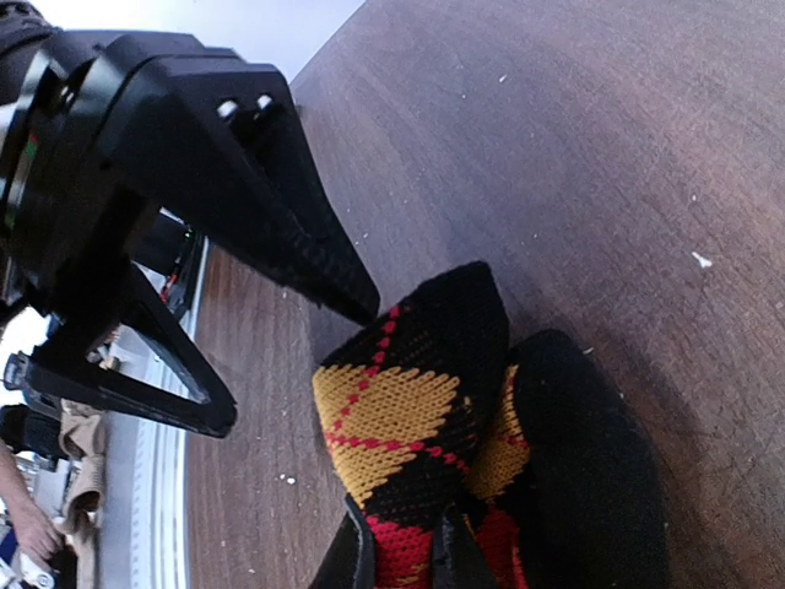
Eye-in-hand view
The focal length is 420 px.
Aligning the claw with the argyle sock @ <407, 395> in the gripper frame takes 0.0 centimetres to the right and 3.6 centimetres up.
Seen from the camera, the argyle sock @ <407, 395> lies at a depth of 8.1 centimetres.
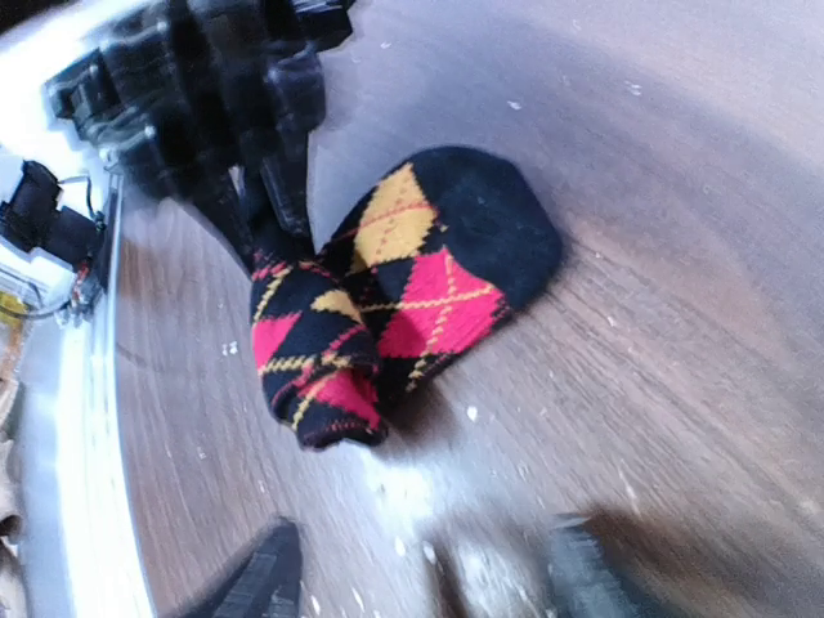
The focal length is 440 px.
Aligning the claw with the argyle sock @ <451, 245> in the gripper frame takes 0.8 centimetres to the right and 5.0 centimetres up.
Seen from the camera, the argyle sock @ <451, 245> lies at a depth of 13.5 centimetres.
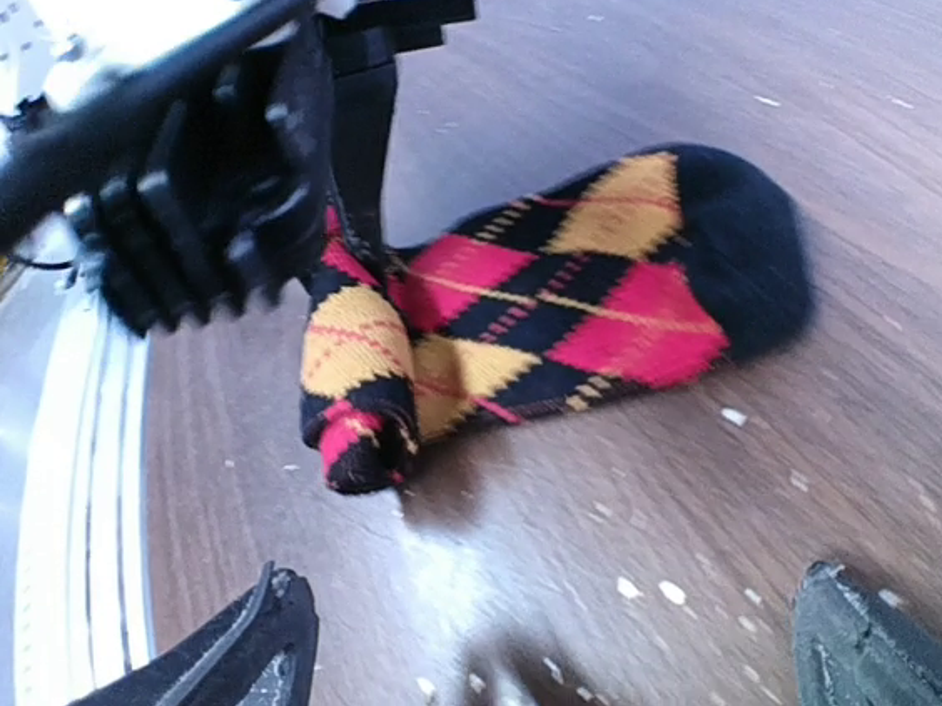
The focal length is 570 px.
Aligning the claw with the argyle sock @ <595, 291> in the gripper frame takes 1.2 centimetres to the right and 3.0 centimetres up.
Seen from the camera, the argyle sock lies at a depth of 15.1 centimetres.
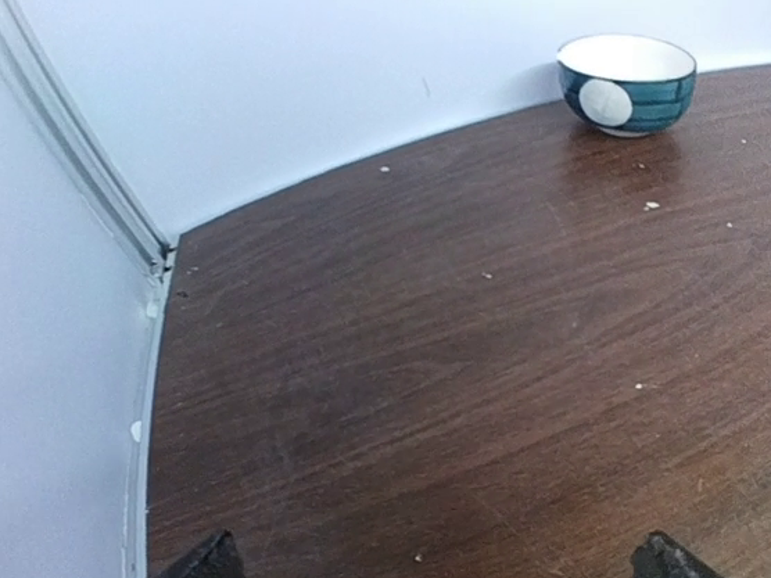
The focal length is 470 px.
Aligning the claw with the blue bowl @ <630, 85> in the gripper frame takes 13.5 centimetres to the right and 12.5 centimetres up.
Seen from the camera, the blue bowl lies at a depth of 28.1 centimetres.
